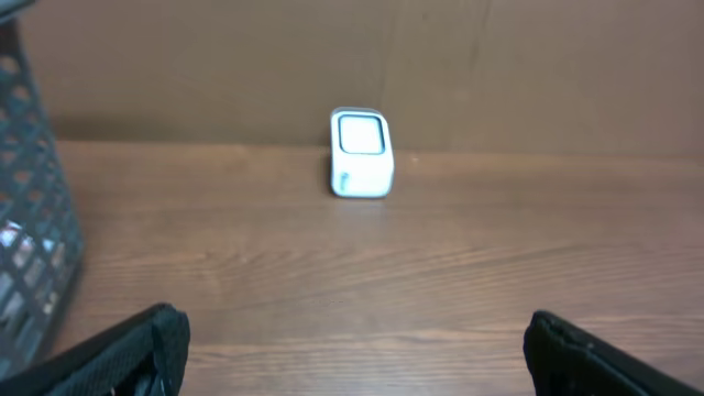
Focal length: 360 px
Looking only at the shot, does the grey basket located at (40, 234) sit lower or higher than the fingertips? higher
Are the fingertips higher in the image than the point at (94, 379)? yes
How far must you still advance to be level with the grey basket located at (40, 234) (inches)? approx. 7.0 in
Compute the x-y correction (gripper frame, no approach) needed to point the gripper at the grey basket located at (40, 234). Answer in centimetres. left 25.9 cm, down 8.3 cm
